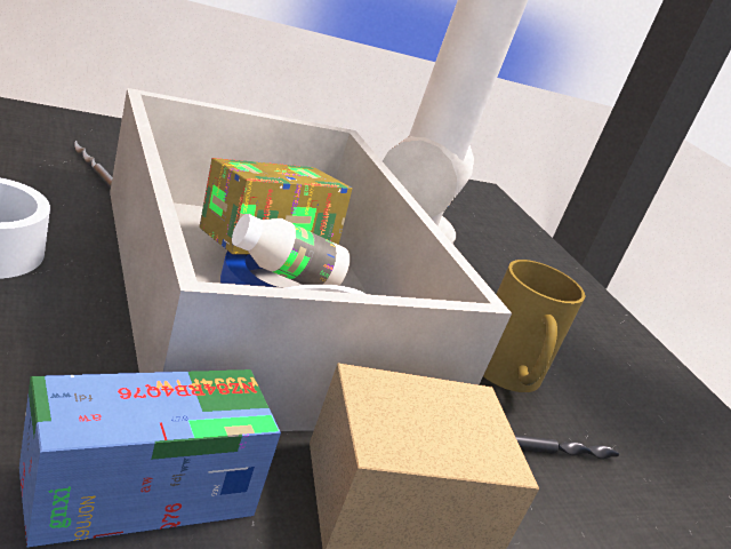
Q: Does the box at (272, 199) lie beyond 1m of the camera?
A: no
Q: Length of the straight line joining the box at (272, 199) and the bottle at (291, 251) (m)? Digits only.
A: 0.075
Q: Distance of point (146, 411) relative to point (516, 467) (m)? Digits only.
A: 0.239
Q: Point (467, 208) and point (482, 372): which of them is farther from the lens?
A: point (467, 208)
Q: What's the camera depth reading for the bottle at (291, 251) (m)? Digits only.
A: 0.668
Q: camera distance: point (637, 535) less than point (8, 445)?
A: no
